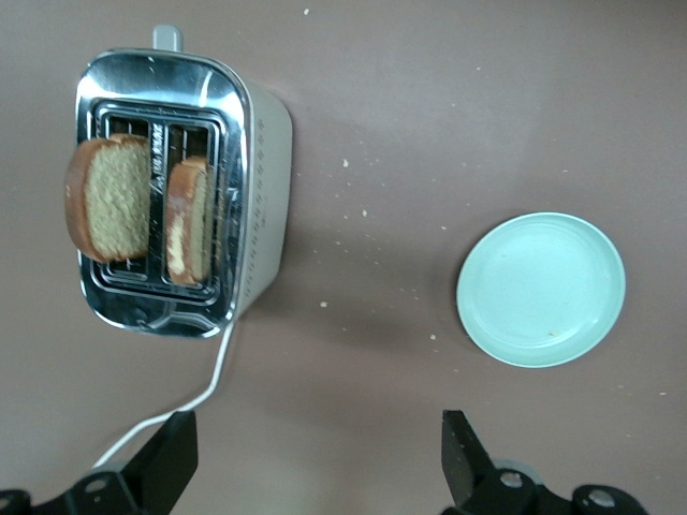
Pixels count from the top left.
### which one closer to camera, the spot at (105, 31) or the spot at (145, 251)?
spot at (145, 251)

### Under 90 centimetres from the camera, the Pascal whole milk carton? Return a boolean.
not in this picture

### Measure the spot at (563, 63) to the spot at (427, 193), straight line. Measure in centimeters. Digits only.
21

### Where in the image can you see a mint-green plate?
(539, 288)

